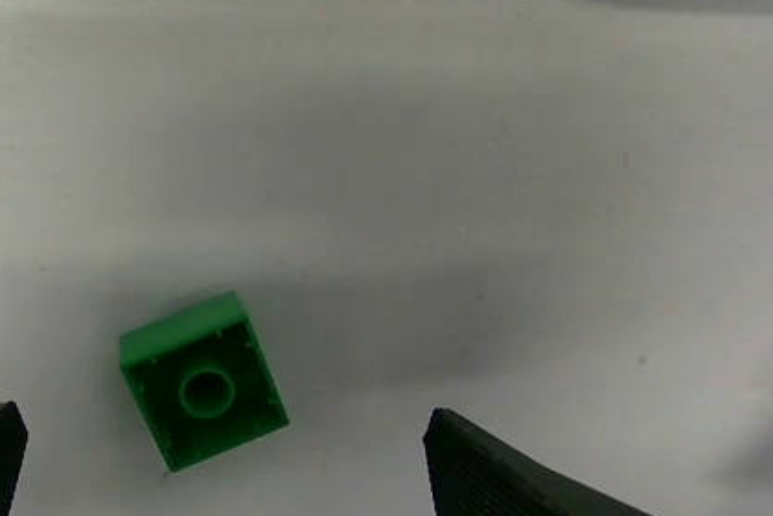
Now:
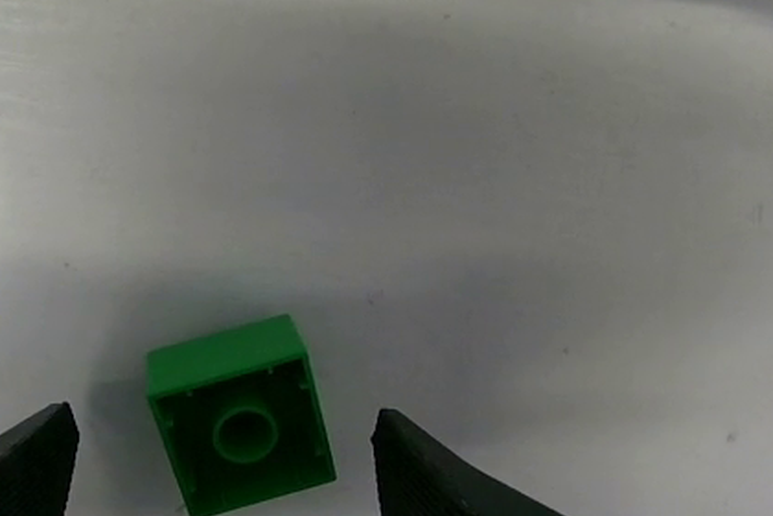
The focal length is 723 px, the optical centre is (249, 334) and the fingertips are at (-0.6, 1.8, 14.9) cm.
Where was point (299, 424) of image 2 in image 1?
[251, 379]
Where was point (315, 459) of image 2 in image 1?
[269, 408]
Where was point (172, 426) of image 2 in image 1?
[143, 391]
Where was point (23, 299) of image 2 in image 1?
[7, 302]
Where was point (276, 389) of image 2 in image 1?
[228, 351]
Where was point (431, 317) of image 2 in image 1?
[359, 281]
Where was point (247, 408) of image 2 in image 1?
[206, 369]
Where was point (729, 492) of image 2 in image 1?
[652, 410]
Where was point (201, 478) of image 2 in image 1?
[174, 434]
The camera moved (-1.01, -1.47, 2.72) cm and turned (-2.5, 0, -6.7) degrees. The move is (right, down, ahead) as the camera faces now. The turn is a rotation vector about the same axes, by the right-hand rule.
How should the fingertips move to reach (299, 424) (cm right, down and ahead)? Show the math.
Match in image 1: (251, 379)
Lens distortion: small
With the camera's turn undone = (251, 379) rotated by (2.5, 0, 6.7) degrees = (248, 347)
Shift in y = 347 - 424 = -77 px
Pixels from centre = 347 - 334 = 13 px
Depth = (focal length × move down - pixels from centre × move ahead) / shift = (723 × (-1.47) - 13 × 2.72) / (-77) = (-1062.81 - 35.36) / (-77) = -1098.17 / (-77) = 14.3 cm
Right of the camera = (x - centre x) × depth / focal length = (299 - 249) × 14.3 / 723 = 1.0 cm
Down from the camera = (y - centre y) × depth / focal length = (424 - 334) × 14.3 / 723 = 1.8 cm
From the fingertips = (right, down, depth) - fingertips = (1.0, 1.8, 14.3) - (-0.6, 1.8, 14.9) = (1.6, 0.0, -0.6) cm
Would the fingertips close on that exact spot? yes
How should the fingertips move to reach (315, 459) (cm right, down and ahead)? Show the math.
Match in image 1: (269, 408)
Lens distortion: small
With the camera's turn undone = (269, 408) rotated by (2.5, 0, 6.7) degrees = (262, 378)
Shift in y = 378 - 459 = -81 px
Pixels from centre = 378 - 334 = 44 px
Depth = (focal length × move down - pixels from centre × move ahead) / shift = (723 × (-1.47) - 44 × 2.72) / (-81) = (-1062.81 - 119.68) / (-81) = -1182.49 / (-81) = 14.6 cm
Right of the camera = (x - centre x) × depth / focal length = (315 - 249) × 14.6 / 723 = 1.3 cm
Down from the camera = (y - centre y) × depth / focal length = (459 - 334) × 14.6 / 723 = 2.5 cm
From the fingertips = (right, down, depth) - fingertips = (1.3, 2.5, 14.6) - (-0.6, 1.8, 14.9) = (1.9, 0.7, -0.3) cm
Would the fingertips close on that exact spot? yes
